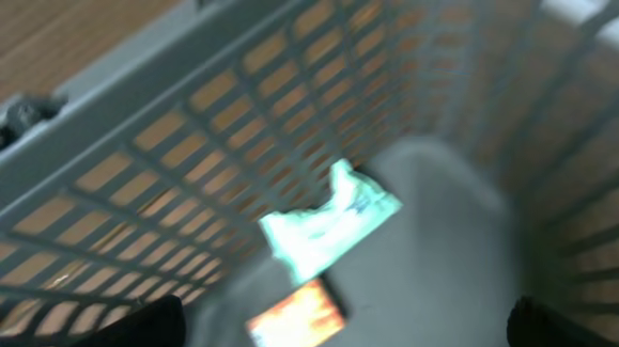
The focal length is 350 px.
sideways + vertical offset from gripper axis to the narrow orange-red foil snack packet near (303, 320)
Answer: left by 3.7 centimeters and down by 17.0 centimeters
Along the approach direction, how far is the pale green packet near (312, 235) past the fingertips?
Answer: 20.9 centimeters
What's the distance to the narrow orange-red foil snack packet near (303, 320) from the camera position?
Answer: 31.4 centimeters
Relative to my fingertips, how far to the side is the pale green packet near (312, 235)?
Answer: left by 3.0 centimeters
